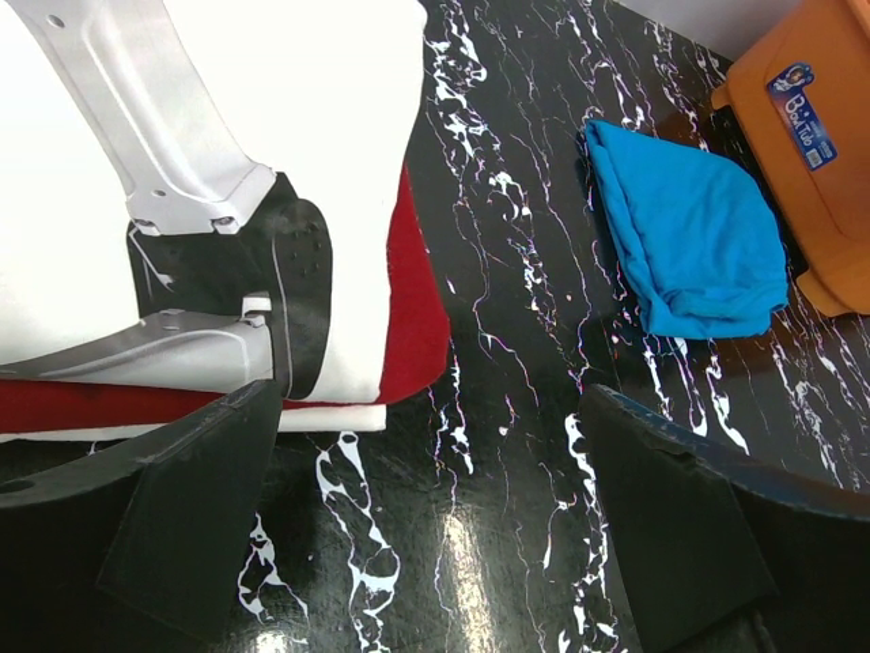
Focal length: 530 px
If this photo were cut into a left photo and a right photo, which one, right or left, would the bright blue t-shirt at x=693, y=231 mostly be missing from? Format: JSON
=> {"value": "left"}
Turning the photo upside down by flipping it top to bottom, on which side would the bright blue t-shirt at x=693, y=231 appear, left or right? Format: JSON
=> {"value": "right"}
